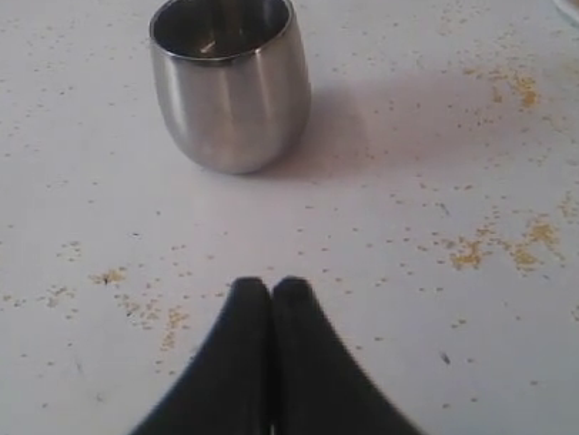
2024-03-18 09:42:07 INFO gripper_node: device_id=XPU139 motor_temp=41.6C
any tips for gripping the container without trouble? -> Grip its smooth curved sides evenly and gently so it doesn't slip or tip over.
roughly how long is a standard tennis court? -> A standard tennis court is about 23.8 metres (78 feet) long.
Is the point at column 552, row 320 nearer to the camera than the point at column 287, row 119, or the other way round? -> The point at column 552, row 320.
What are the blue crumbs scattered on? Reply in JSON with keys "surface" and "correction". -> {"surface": "a white tabletop", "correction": "the crumbs are yellow-orange and brownish, not blue"}
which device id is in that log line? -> XPU139
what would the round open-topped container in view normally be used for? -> holding drinks
